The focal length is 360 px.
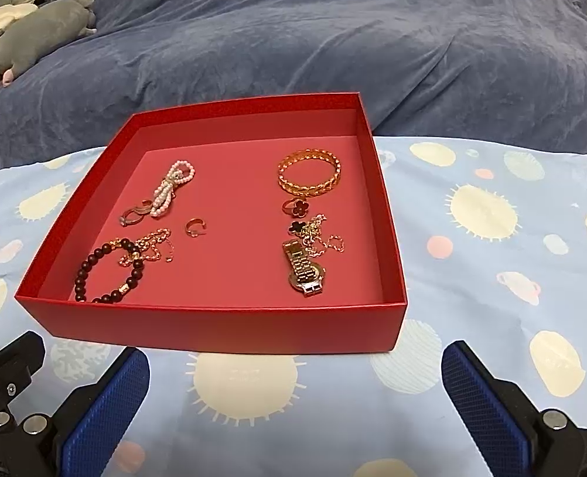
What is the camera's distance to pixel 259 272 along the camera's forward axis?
247mm

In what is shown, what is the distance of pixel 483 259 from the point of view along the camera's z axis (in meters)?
0.24

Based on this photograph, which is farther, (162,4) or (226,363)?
(162,4)

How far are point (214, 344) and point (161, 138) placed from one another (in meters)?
0.26

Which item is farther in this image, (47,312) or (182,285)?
(182,285)

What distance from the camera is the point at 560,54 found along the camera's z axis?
628mm

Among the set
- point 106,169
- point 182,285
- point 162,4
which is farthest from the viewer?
point 162,4

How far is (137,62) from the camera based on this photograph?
28.70 inches

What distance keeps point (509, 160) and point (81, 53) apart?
1.05 meters

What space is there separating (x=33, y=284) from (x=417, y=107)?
74.5 cm

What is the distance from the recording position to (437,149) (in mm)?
343

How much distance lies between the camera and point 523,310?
7.97 inches

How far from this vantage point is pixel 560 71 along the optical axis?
618 mm

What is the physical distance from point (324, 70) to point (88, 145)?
24.71 inches

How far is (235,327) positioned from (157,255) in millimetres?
116

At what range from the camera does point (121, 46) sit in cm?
78.5

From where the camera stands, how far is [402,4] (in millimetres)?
809

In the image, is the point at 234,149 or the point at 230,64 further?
the point at 230,64

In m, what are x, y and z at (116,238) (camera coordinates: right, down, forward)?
(-0.146, 0.000, 0.274)

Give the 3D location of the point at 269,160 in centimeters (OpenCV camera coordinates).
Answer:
(-2.3, -7.4, 33.7)

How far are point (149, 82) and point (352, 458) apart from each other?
826 mm

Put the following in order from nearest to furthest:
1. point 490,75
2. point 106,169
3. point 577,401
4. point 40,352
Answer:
point 40,352
point 577,401
point 106,169
point 490,75

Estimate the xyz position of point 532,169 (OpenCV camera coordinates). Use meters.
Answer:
(0.248, -0.072, 0.311)
